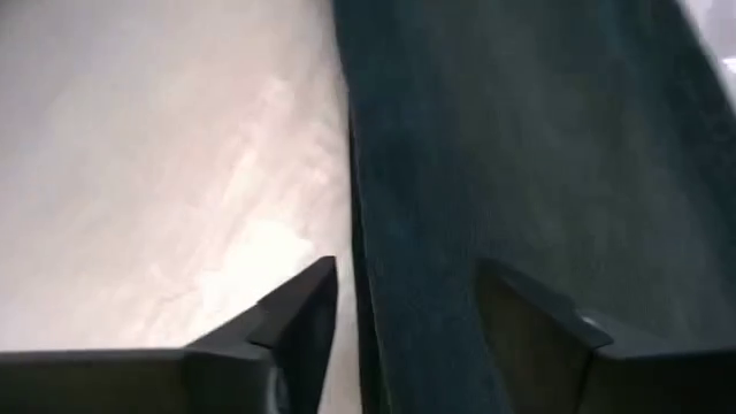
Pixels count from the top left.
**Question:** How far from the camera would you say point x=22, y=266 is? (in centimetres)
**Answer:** ~16.9 cm

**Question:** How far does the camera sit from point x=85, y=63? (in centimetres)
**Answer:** ~19.5 cm

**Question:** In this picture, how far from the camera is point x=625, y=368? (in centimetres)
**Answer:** ~4.9 cm

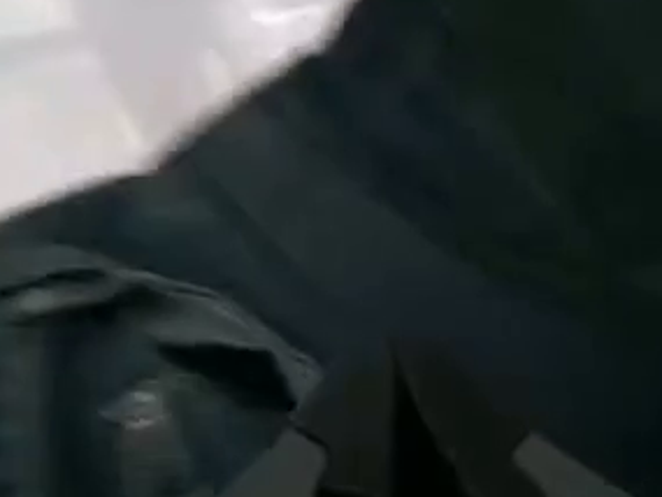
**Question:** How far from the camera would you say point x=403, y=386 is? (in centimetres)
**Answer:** ~8.6 cm

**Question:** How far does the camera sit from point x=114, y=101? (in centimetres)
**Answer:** ~35.3 cm

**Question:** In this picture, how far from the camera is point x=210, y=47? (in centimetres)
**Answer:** ~38.6 cm

